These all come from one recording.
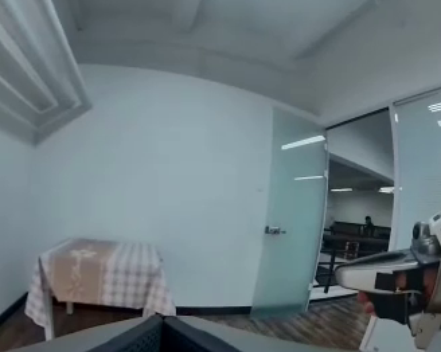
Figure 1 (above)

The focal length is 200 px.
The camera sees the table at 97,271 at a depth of 0.95 m.
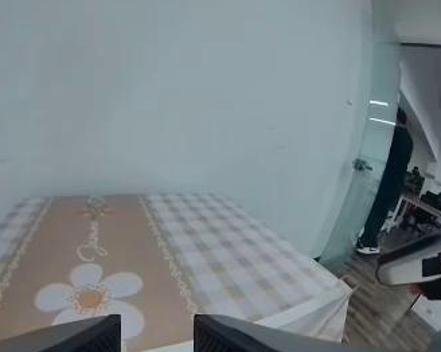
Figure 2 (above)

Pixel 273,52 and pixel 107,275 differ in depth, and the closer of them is pixel 107,275.
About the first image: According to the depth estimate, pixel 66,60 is 1.01 m from the camera.
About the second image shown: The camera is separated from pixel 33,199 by 0.48 m.
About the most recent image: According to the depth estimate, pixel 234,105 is 0.92 m from the camera.
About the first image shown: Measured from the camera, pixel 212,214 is 1.99 m away.
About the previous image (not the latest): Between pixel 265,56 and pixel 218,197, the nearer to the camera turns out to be pixel 218,197.
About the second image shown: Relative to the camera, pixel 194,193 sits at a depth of 0.91 m.
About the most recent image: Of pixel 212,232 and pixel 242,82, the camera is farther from pixel 242,82.
